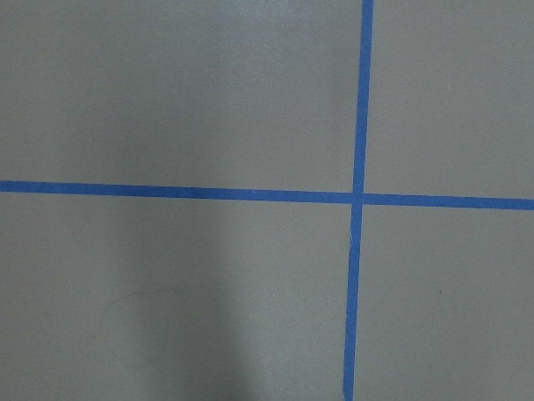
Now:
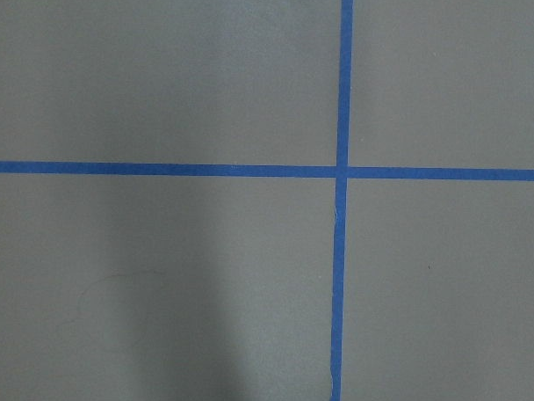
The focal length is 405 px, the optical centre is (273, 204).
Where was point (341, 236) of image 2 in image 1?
[355, 260]
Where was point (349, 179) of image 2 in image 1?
[364, 206]
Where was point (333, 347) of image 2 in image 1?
[345, 368]
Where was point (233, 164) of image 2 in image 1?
[253, 189]
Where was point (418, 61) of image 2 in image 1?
[433, 94]
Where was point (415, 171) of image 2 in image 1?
[429, 198]
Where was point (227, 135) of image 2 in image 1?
[249, 161]
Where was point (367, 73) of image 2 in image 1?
[384, 104]
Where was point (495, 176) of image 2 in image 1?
[506, 205]
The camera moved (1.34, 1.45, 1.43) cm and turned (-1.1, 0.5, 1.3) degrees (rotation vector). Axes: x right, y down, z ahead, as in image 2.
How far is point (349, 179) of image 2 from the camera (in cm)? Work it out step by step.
Match in image 1: (364, 206)
Lens distortion: small
Without the rotation = (364, 206) rotated by (1.1, -0.5, -1.3) degrees = (360, 196)
Disparity in y = 196 - 179 = 17 px
Pixels from centre = 196 - 204 = -8 px
Depth = (focal length × move down - pixels from centre × move ahead) / disparity = (405 × 1.45 - (-8) × 1.43) / 17 = (587.25 - (-11.44)) / 17 = 598.69 / 17 = 35.2 cm
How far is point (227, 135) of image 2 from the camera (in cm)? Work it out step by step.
Match in image 1: (249, 161)
Lens distortion: small
Without the rotation = (249, 161) rotated by (1.1, -0.5, -1.3) degrees = (244, 154)
Disparity in y = 154 - 135 = 19 px
Pixels from centre = 154 - 204 = -50 px
Depth = (focal length × move down - pixels from centre × move ahead) / disparity = (405 × 1.45 - (-50) × 1.43) / 19 = (587.25 - (-71.5)) / 19 = 658.75 / 19 = 34.7 cm
